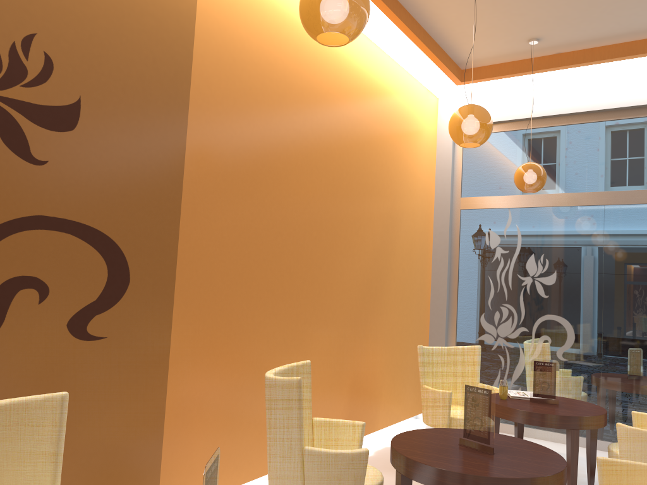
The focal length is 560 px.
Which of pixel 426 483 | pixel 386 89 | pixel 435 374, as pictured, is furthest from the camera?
pixel 386 89

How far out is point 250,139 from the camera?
390 centimetres

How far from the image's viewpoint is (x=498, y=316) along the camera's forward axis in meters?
6.32

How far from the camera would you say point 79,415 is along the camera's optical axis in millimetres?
2798

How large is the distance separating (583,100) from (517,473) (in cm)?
469

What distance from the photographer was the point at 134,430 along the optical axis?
121 inches

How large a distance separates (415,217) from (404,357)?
1.55 meters

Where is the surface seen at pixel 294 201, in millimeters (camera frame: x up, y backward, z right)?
(316, -4342, -223)

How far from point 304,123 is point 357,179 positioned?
3.08 ft

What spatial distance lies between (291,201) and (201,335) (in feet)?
4.29

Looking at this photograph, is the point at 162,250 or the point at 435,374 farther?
the point at 435,374

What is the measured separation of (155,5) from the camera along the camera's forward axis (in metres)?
3.19

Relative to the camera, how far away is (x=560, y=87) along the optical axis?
6123 mm

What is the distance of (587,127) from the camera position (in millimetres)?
6016

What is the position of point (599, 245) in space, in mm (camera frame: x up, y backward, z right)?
(-30, -5836, 2879)

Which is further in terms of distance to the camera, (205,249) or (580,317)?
(580,317)

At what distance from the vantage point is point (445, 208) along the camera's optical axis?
22.0ft

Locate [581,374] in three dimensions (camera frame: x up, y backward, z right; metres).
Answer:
(-1.37, -5.80, 2.67)

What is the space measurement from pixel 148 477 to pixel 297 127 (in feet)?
8.68

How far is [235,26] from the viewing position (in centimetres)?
377

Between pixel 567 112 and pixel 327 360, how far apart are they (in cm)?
378

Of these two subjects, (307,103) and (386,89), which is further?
(386,89)

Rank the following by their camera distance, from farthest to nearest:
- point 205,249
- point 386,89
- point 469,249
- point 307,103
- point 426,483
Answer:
point 469,249 > point 386,89 > point 307,103 > point 205,249 > point 426,483
